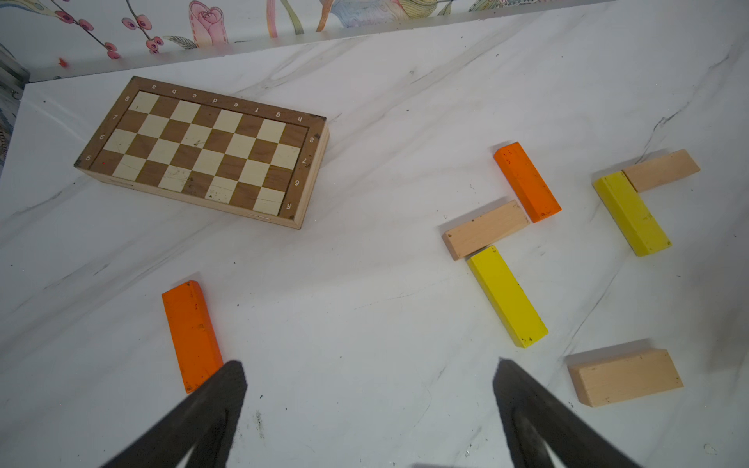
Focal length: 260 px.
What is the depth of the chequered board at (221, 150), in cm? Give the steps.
Physical size ≈ 23.6 cm
Edges: (101, 125), (309, 169)
Size in the image = √((309 − 101)² + (169 − 125)²) = 213 px
Depth = focal length × physical size ÷ size in the image = 260 × 23.6 ÷ 213 = 28.8 cm
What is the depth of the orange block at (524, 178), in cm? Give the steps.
Physical size ≈ 8.8 cm
Edges: (505, 146), (547, 217)
Size in the image = √((547 − 505)² + (217 − 146)²) = 82 px
Depth = focal length × physical size ÷ size in the image = 260 × 8.8 ÷ 82 = 27.9 cm
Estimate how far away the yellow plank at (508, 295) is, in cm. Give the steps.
Physical size ≈ 3.2 cm
Edges: (492, 305), (521, 288)
Size in the image = √((521 − 492)² + (305 − 288)²) = 34 px
Depth = focal length × physical size ÷ size in the image = 260 × 3.2 ÷ 34 = 24.5 cm
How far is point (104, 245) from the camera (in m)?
0.276
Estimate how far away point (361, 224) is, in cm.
28.9
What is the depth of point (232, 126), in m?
0.290
